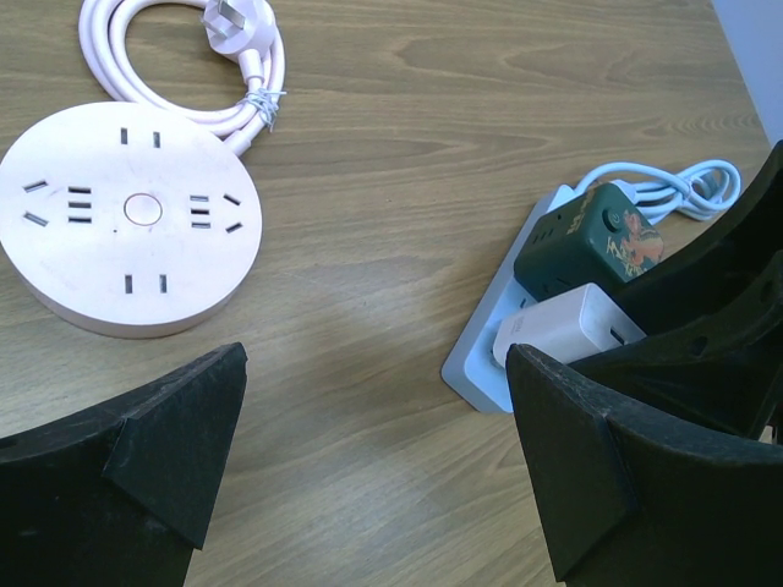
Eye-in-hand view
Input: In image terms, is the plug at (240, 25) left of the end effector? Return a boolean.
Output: true
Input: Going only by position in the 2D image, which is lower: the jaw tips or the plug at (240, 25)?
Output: The jaw tips.
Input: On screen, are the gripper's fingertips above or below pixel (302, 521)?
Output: Above.
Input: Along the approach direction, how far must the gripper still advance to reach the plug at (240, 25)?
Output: Approx. 183 millimeters.
